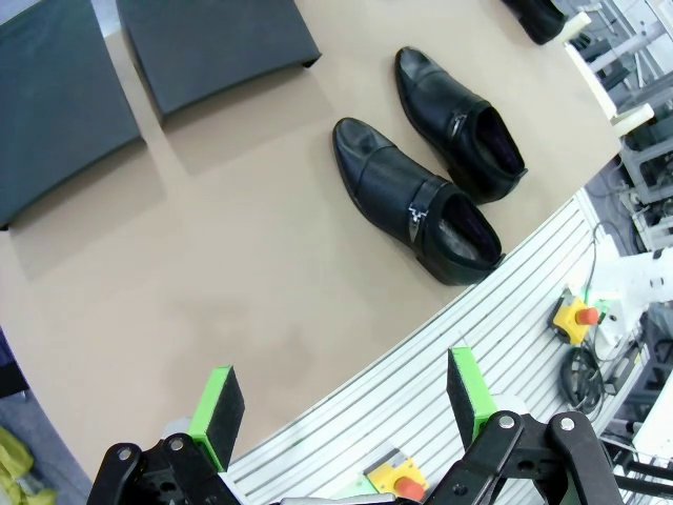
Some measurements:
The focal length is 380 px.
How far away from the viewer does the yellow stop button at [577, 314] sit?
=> The depth is 67.1 centimetres.
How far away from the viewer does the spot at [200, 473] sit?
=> The depth is 8.3 centimetres.
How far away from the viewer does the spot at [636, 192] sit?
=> The depth is 192.7 centimetres.
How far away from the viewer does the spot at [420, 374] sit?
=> The depth is 63.2 centimetres.
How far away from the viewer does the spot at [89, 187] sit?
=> The depth is 39.7 centimetres.
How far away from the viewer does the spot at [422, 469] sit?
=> The depth is 60.9 centimetres.
